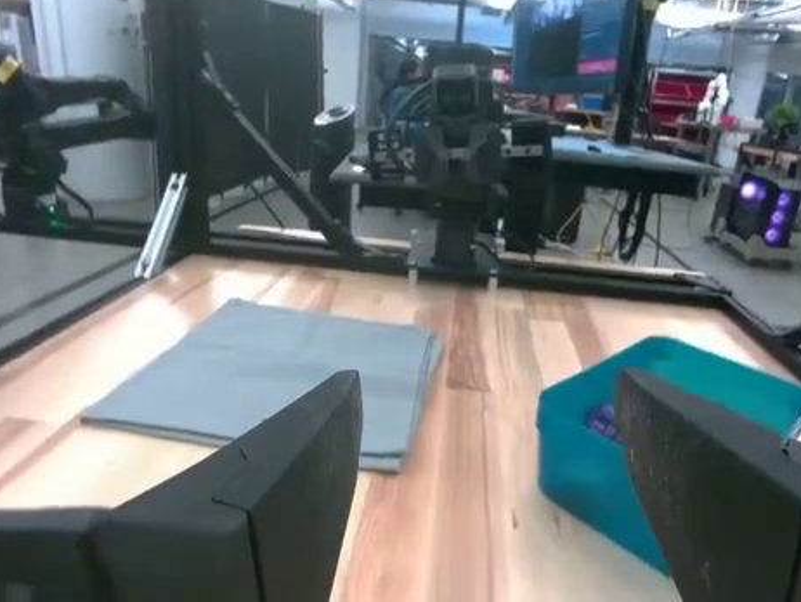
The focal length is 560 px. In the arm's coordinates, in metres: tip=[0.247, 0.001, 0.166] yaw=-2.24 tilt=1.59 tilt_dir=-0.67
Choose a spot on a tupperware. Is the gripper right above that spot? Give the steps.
Tupperware: pixel (586, 472)
Spot straight below the gripper: below the image
Error right in the image ≈ 0.101 m
Error up in the image ≈ 0.185 m
Image right, in the arm's axes = (cos(yaw), sin(yaw)) = (cos(-2.24), sin(-2.24)) = (-0.620, -0.784)
Image up, in the arm's axes = (-sin(yaw), cos(yaw)) = (0.784, -0.620)
Move = error right × image right + error up × image up = 0.101 × (-0.620, -0.784) + 0.185 × (0.784, -0.620) = (0.082, -0.194) m
Goal = tip + move = (0.247, 0.001) + (0.082, -0.194) = (0.329, -0.193) m
Length of the move = √(0.082² + (-0.194)²) = 0.211 m
Lined up (within 0.02 m)? 0.211 ≥ 0.02, so no
